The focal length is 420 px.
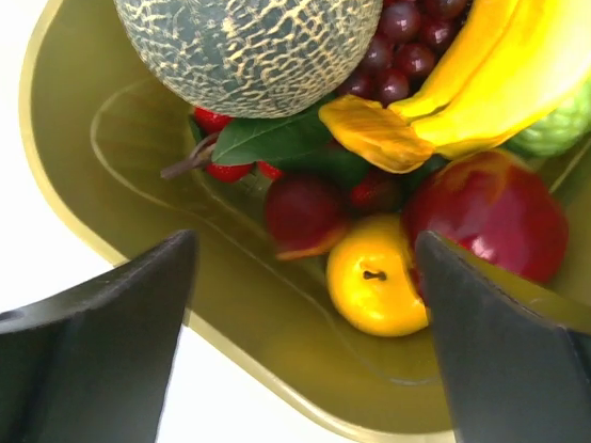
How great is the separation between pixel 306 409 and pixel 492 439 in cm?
9.6

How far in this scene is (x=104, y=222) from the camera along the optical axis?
197mm

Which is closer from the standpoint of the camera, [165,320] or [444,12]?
[165,320]

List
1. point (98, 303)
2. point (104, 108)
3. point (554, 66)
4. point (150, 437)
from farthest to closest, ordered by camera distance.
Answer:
point (104, 108) > point (554, 66) > point (150, 437) > point (98, 303)

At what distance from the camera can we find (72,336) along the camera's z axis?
2.72 inches

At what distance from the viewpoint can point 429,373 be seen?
20.5 cm

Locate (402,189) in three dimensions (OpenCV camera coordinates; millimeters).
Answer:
(70, -22, 264)

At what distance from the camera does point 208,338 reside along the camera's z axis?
17.9 cm

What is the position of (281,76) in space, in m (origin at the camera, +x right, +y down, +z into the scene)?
(-0.007, -0.060, 0.162)

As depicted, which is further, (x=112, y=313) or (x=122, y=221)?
(x=122, y=221)

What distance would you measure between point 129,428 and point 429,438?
0.123 meters

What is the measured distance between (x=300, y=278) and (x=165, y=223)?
100 mm

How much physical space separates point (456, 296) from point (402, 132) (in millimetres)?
97

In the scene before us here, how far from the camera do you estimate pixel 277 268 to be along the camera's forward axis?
28.0 cm

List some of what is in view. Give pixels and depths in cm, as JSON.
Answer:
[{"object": "red apple", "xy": [488, 212], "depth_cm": 17.4}, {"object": "small yellow fruit", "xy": [374, 275], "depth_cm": 24.1}, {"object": "banana", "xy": [514, 31], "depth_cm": 17.3}, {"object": "fake food", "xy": [306, 212], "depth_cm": 24.0}]

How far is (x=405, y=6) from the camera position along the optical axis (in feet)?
0.654

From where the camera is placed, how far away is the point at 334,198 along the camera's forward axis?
0.246 meters

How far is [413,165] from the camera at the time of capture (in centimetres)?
17.9
